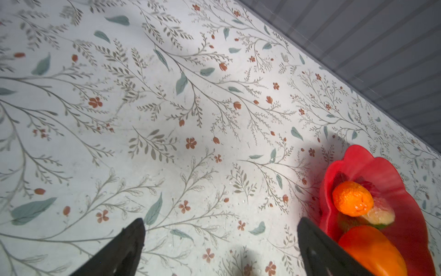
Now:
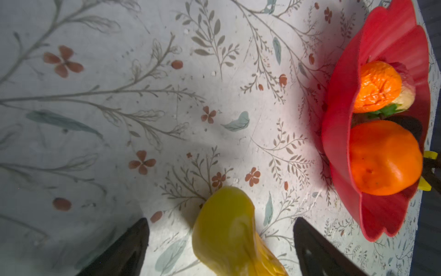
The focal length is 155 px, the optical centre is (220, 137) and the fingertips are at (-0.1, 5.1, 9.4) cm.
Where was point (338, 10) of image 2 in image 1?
[319, 146]
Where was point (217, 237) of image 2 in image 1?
out of view
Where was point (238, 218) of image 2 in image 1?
out of view
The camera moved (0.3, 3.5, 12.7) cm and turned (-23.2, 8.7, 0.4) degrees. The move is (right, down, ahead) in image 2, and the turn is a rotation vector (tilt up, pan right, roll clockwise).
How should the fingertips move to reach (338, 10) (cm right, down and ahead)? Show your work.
Same point in image 1: (319, 146)
Lens distortion: small, but non-square pixels can throw off triangulation
Depth ~ 19.4 cm
Right of the camera ~ 14.8 cm
Down from the camera ~ -15.0 cm
Offset = (right, down, depth) - fingertips = (14.8, -15.0, 19.4) - (-0.1, 5.1, 9.4) = (14.9, -20.1, 10.0) cm
Between the fingers? no
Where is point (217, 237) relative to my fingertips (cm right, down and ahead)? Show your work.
Same point in image 1: out of view, so can't triangulate
Depth ~ 9.3 cm
Right of the camera ~ -0.2 cm
Down from the camera ~ 5.6 cm
Offset = (right, down, depth) - fingertips = (-0.2, 5.6, 9.3) - (-0.1, 5.1, 9.4) = (-0.1, 0.5, -0.1) cm
Between the fingers? yes
